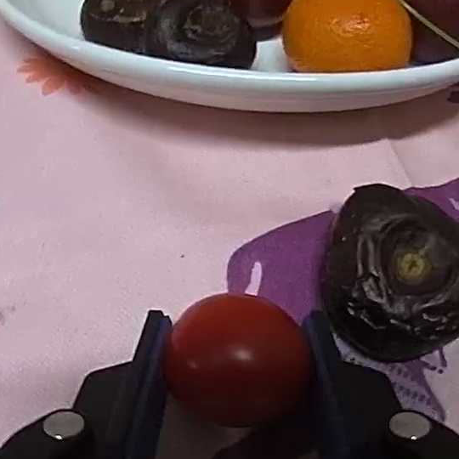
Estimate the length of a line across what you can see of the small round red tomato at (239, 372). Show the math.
True span ≈ 2.9 cm
Endpoints: (220, 293), (252, 427)
Span in pixels = √((252 - 220)² + (427 - 293)²) = 138 px
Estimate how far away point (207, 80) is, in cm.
13.8
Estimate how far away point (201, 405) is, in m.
0.100
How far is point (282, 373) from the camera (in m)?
0.100
